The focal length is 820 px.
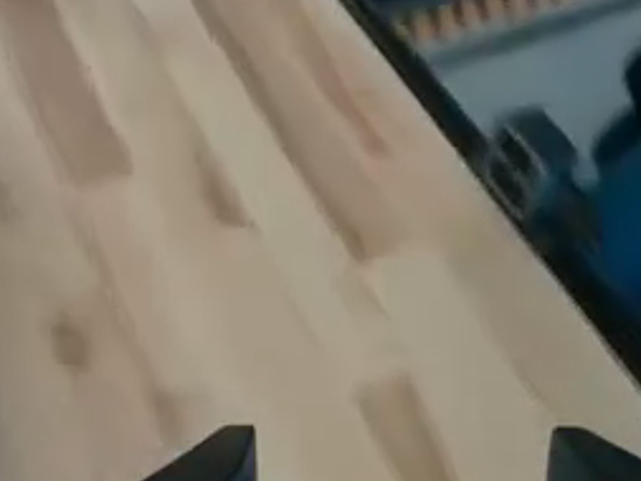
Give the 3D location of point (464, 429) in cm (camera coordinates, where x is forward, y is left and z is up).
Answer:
(39.7, -7.2, -9.4)

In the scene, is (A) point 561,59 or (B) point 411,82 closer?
(B) point 411,82

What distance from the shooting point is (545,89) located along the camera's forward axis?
6.166 feet

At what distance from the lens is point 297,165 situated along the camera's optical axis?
0.506 meters

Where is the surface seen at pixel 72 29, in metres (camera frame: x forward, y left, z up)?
(0.590, 0.172, 0.145)

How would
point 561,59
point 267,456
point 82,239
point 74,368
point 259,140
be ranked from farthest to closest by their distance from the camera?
point 561,59, point 259,140, point 82,239, point 74,368, point 267,456

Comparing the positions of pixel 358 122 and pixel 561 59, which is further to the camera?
pixel 561 59

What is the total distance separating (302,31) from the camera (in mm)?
584

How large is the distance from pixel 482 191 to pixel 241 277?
152 mm

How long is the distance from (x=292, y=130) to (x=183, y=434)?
0.213 m

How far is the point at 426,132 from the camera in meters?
0.521

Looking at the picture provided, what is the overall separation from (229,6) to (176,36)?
48 millimetres

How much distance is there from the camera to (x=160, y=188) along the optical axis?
49.7cm

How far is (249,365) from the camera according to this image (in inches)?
16.56

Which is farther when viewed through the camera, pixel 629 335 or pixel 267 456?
pixel 629 335

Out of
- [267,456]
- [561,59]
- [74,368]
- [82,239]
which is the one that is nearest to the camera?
[267,456]

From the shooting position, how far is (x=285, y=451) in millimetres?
391

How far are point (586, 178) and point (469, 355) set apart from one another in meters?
0.116

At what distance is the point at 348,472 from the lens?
1.260ft

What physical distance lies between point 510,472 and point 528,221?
0.494 feet

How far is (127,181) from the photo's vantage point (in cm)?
50.2

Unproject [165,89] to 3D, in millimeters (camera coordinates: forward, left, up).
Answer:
(550, 100, 97)

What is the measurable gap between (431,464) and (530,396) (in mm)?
64
